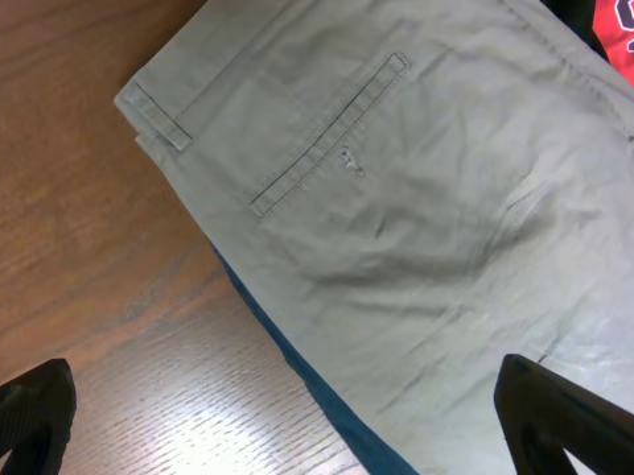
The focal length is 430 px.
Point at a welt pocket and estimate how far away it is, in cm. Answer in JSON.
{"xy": [395, 65], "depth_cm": 27.1}
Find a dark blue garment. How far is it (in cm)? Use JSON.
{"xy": [374, 454], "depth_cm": 30.9}
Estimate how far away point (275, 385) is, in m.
0.308
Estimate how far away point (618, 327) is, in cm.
30.8
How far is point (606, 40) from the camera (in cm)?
31.7
